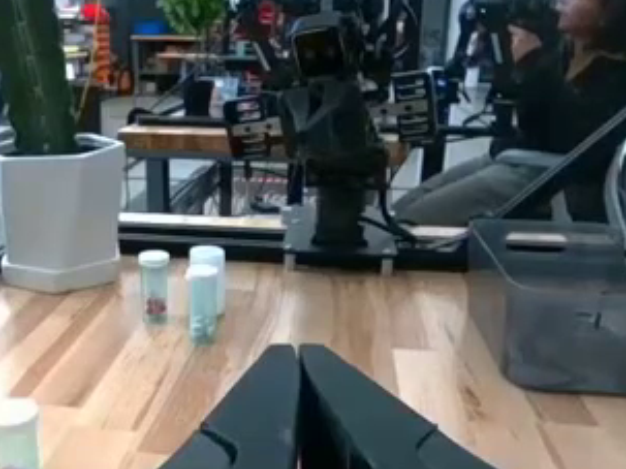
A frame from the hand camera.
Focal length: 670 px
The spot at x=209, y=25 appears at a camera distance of 248cm.
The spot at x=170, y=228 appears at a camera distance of 84cm.
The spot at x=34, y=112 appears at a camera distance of 64cm.
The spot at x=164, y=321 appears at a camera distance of 61cm.
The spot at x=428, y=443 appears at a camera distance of 7cm.
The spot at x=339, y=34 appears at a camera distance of 62cm.
